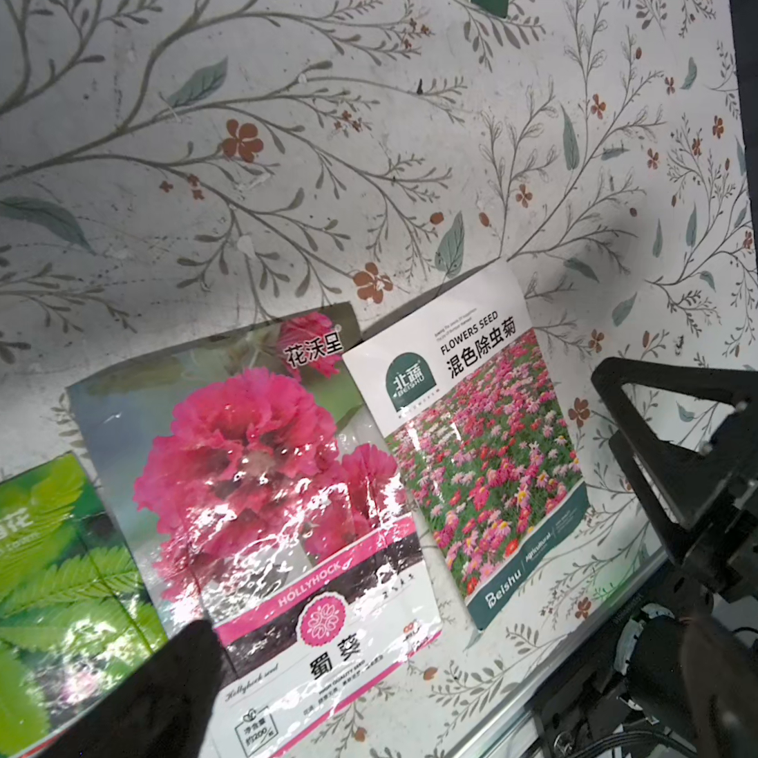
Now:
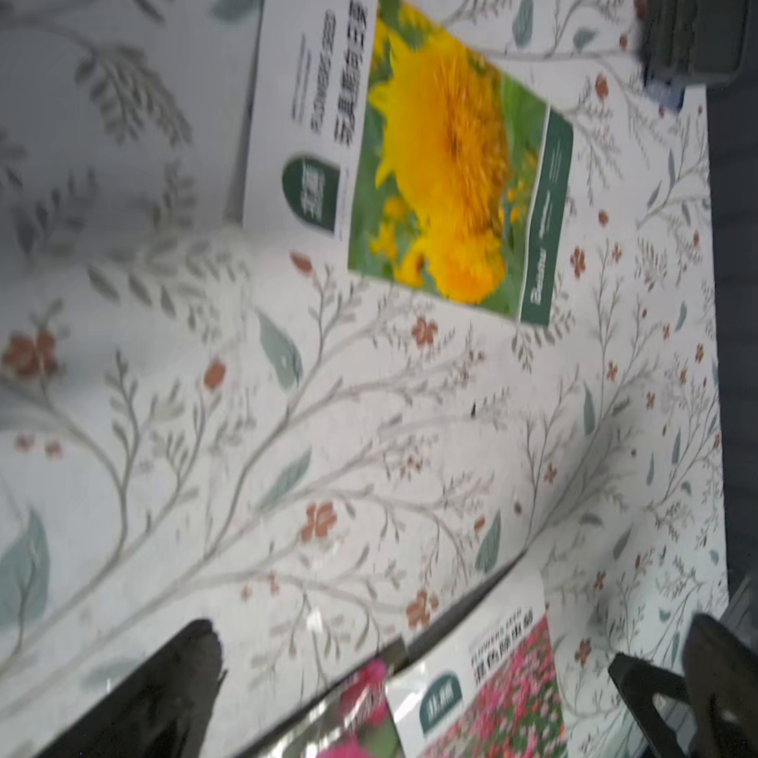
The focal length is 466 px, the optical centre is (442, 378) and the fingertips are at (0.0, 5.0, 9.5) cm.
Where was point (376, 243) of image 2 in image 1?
out of view
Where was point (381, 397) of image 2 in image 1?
[306, 33]
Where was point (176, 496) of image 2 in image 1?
[79, 55]
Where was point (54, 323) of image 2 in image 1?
out of view
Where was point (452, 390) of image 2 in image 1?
[391, 56]
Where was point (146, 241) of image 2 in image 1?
out of view
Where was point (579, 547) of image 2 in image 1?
[566, 292]
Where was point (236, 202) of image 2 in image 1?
out of view
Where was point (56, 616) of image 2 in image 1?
out of view
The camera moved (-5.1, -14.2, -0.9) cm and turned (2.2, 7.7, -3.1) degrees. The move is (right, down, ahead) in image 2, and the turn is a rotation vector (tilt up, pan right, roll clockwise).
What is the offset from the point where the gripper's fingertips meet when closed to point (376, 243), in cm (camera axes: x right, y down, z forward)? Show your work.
In image 1: out of view, so can't triangulate
Estimated depth ≈ 19.6 cm
Right of the camera ≈ -2.8 cm
Down from the camera ≈ -5.4 cm
From the fingertips = (right, down, depth) - fingertips = (-2.8, -5.4, 19.6) - (0.0, 5.0, 9.5) = (-2.8, -10.4, 10.1) cm
Between the fingers? no
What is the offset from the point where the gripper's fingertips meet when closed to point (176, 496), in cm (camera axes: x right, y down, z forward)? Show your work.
In image 1: (79, 55)
Lens distortion: small
With the camera's turn undone = (79, 55) rotated by (-2.2, -7.7, 3.1) degrees = (-1, 21)
Parallax in y = 21 - 496 = -475 px
Pixels from centre = 21 - 378 = -357 px
Depth = (focal length * move down - pixels from centre * move ahead) / parallax = (466 * (-14.2) - (-357) * (-0.9)) / (-475) = (-6617.2 - 321.3) / (-475) = -6938.5 / (-475) = 14.6 cm
Right of the camera ≈ -8.4 cm
Down from the camera ≈ 3.5 cm
From the fingertips = (right, down, depth) - fingertips = (-8.4, 3.5, 14.6) - (0.0, 5.0, 9.5) = (-8.4, -1.5, 5.1) cm
Between the fingers? no
